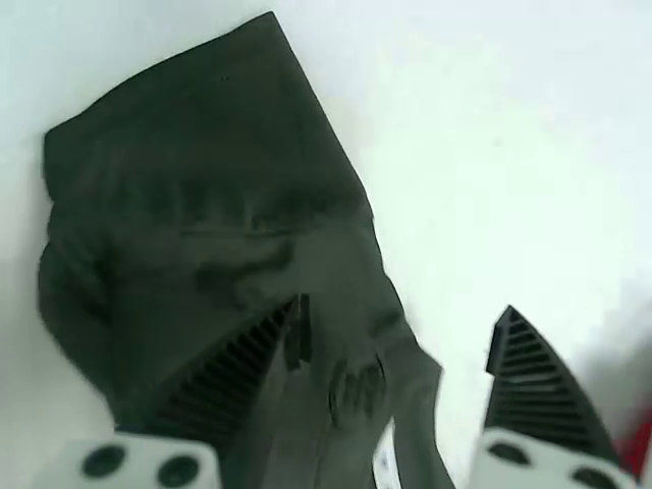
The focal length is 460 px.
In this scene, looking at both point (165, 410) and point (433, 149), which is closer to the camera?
point (165, 410)

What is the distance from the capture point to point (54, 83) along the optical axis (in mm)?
191

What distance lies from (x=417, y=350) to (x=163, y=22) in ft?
0.59

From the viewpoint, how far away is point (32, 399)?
0.19m

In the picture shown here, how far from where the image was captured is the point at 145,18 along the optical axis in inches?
7.77

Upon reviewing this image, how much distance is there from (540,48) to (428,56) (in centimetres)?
5.7

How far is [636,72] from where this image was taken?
0.751 feet

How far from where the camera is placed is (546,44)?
223 millimetres

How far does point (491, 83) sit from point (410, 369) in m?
0.14

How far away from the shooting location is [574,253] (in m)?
0.22

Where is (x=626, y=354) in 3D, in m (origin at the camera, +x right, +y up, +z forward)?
(0.140, -0.053, 0.223)

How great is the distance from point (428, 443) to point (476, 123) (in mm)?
146

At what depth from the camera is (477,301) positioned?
0.703ft

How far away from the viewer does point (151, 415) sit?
86mm

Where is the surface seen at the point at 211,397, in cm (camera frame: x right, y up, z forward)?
(-2.5, -3.1, 9.3)

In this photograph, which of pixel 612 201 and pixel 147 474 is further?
pixel 612 201

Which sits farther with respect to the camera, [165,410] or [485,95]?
[485,95]

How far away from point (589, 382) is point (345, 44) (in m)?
0.20

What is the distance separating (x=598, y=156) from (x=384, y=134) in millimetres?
107

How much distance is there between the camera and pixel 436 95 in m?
0.21

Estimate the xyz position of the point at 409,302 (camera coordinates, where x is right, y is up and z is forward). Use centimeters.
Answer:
(3.3, -2.6, 21.0)
